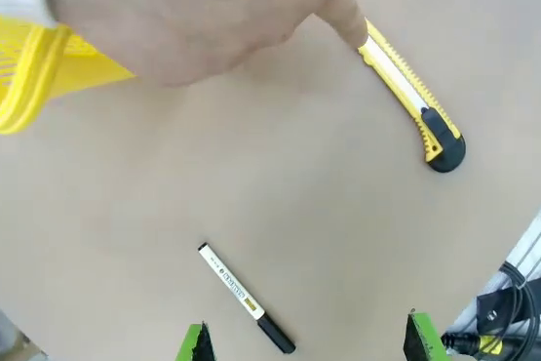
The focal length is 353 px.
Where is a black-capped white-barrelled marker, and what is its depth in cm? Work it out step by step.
Location: (247, 298)
Edge pixels: (199, 246), (292, 353)
Size in pixels = √((292 − 199)² + (353 − 246)²) = 142 px
Actual size ≈ 13.9 cm
Distance = focal length × actual size ÷ size in pixels = 353 × 13.9 ÷ 142 = 34.6 cm
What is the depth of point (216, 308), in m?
0.341
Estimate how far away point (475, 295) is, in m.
0.308
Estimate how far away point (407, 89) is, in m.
0.261
